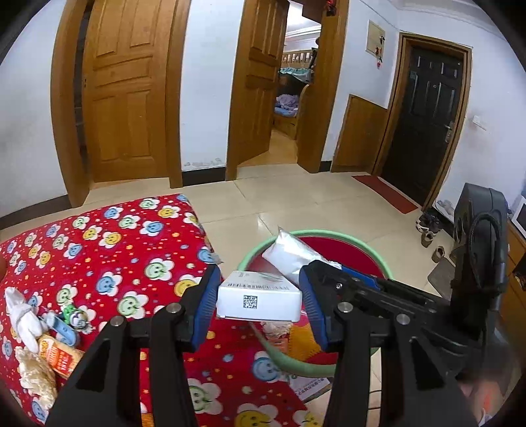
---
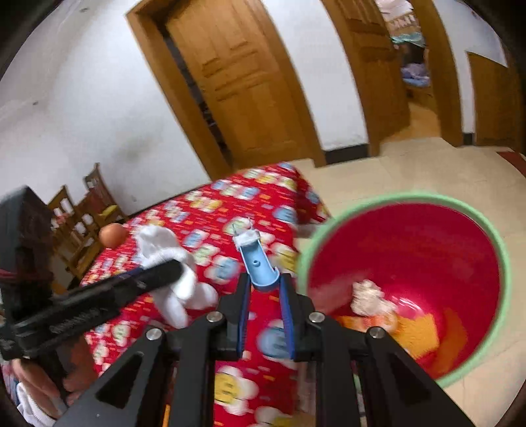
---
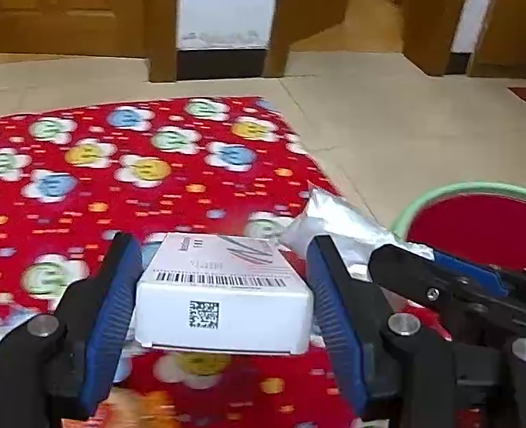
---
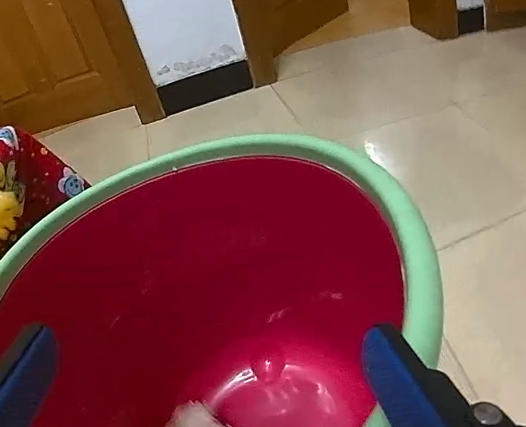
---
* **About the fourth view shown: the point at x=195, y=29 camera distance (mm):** 1361
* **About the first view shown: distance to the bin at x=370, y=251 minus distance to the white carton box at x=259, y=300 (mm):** 203
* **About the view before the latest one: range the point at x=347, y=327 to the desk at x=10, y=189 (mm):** 284
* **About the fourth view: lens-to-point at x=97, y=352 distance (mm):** 293
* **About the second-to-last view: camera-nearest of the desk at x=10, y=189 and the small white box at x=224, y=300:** small white box
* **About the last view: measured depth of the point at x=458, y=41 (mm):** 1597
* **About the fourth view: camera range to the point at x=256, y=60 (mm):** 1497
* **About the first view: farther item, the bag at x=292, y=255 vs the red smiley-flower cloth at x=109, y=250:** red smiley-flower cloth
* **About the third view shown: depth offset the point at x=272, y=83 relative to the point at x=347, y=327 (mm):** 1530
